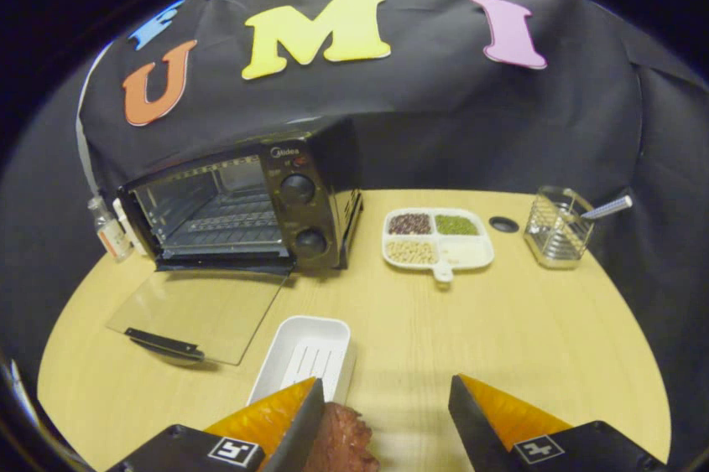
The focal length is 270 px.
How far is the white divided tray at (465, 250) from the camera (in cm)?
39.1
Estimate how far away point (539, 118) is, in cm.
47.1
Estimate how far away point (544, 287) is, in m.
0.326
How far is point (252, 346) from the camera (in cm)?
26.6
